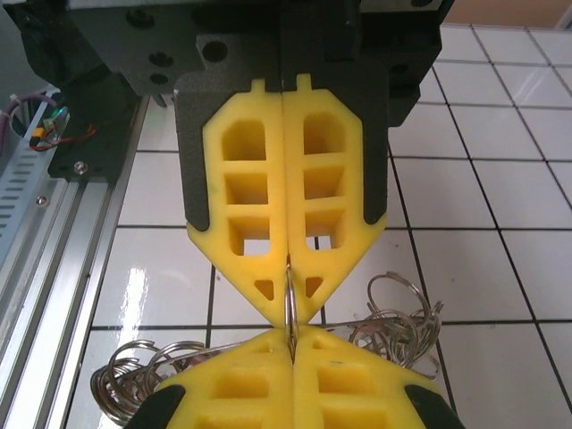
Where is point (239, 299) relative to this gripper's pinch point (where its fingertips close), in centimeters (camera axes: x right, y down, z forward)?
(-4.4, 3.9, 22.4)

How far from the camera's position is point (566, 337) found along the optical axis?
0.320 meters

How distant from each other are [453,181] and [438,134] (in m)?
0.077

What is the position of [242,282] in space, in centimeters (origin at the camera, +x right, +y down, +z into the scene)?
(-1.1, 1.7, 9.1)

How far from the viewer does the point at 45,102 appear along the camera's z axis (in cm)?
43.2

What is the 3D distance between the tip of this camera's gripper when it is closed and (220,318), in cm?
22.8

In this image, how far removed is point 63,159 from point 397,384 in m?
0.414

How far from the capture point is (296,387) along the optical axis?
63mm

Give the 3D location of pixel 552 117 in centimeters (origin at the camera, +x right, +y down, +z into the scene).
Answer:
(37.1, -14.0, 48.5)

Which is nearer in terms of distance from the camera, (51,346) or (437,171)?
(51,346)

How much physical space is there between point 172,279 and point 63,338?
97mm

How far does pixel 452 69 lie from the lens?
529 mm

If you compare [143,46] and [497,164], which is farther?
[497,164]

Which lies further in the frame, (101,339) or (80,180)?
(80,180)

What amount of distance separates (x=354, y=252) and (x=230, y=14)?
2.65 inches

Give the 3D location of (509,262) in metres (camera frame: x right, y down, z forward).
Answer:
(0.229, 0.045, 0.358)

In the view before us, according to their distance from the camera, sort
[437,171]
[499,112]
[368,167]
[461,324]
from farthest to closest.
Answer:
[499,112]
[437,171]
[461,324]
[368,167]

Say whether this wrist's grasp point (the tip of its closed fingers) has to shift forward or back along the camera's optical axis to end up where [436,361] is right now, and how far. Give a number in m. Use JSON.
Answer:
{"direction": "forward", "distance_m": 0.207}

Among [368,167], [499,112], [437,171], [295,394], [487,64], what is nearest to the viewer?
[295,394]

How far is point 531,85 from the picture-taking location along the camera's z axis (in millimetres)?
522

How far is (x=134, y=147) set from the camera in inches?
15.86

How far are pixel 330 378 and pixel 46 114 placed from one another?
19.12 inches

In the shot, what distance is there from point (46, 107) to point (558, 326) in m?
0.603

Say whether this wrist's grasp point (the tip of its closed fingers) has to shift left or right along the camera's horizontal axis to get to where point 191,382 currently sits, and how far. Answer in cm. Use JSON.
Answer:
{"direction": "left", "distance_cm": 2.0}

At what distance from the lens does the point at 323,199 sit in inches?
3.51

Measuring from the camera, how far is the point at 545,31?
1.991 ft

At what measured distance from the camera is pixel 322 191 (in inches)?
3.86
